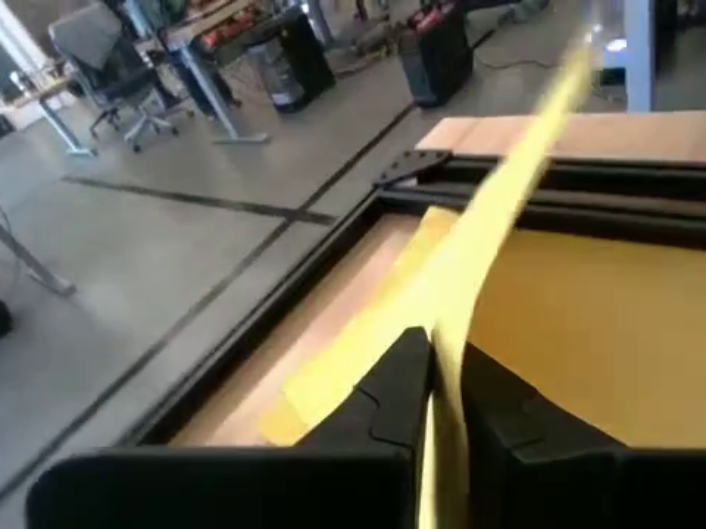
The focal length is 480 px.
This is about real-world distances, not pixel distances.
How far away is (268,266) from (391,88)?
5.452 feet

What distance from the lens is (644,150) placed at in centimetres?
37.9

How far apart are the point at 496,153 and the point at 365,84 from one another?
3133 mm

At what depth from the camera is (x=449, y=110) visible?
2.50m

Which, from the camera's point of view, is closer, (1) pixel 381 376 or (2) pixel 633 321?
(1) pixel 381 376

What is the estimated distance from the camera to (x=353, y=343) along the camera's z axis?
1.132 feet

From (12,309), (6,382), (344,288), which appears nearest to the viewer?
(344,288)

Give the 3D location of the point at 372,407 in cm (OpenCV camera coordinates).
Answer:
(0.3, 2.0, 6.8)

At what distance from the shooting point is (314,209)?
2296 mm

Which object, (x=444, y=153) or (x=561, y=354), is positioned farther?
(x=444, y=153)

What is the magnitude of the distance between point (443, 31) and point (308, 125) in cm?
105.8

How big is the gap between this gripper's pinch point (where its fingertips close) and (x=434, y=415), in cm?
1.9

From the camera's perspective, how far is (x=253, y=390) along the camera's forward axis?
0.35m

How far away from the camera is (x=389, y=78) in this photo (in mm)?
3290

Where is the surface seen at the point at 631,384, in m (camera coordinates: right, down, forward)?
(0.148, 0.064, 0.242)

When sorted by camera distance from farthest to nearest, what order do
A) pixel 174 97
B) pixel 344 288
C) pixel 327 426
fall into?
pixel 174 97 > pixel 344 288 > pixel 327 426

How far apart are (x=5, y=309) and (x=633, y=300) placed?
10.342 feet

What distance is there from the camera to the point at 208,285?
215.1 cm

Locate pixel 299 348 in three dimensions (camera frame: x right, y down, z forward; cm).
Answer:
(-4.0, 6.5, 36.8)

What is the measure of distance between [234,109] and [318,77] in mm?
917

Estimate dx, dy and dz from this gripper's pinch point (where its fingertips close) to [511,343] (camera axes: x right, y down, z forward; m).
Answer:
(0.082, 0.030, 0.184)

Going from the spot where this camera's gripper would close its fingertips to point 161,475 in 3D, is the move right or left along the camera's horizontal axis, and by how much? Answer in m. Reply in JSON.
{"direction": "left", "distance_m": 0.031}

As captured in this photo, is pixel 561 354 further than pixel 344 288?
No

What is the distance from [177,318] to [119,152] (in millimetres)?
3130

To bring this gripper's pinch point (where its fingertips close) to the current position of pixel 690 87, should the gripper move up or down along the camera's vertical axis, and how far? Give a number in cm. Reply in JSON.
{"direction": "up", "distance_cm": 75.3}

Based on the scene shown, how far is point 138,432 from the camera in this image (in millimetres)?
338

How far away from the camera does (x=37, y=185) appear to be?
4644 millimetres
